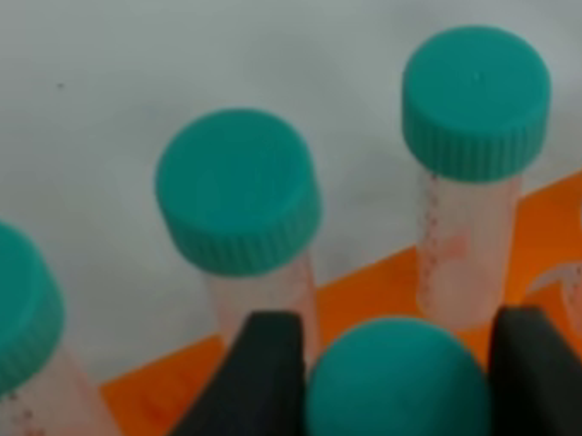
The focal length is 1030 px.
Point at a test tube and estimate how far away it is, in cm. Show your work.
Location: (396, 421)
Edge pixels: (305, 427), (490, 427)
Span in pixels = 490 - 305 = 185 px
Actual span ≈ 1.9 cm
Depth = focal length * actual span / span in pixels = 1030 * 1.9 / 185 = 10.6 cm
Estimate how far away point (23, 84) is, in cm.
29.6
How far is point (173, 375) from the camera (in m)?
0.17
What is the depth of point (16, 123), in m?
0.29
